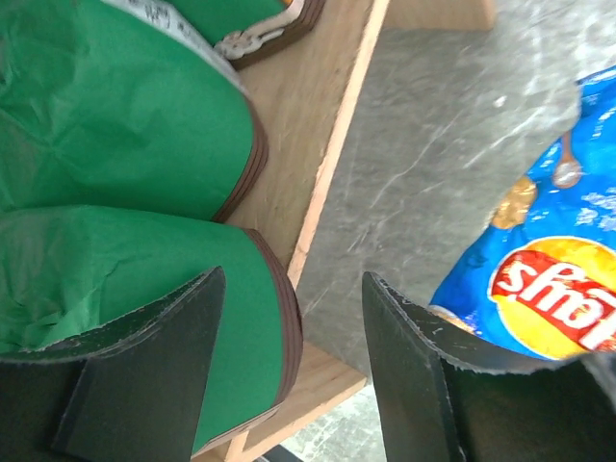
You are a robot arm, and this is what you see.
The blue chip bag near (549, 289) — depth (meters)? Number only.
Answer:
0.302
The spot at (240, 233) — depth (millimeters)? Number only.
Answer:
183
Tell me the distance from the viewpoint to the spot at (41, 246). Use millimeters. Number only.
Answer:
127
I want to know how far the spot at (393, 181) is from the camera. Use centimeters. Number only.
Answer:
40.5
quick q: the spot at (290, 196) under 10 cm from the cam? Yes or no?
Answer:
no
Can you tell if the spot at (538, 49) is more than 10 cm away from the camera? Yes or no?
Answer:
yes
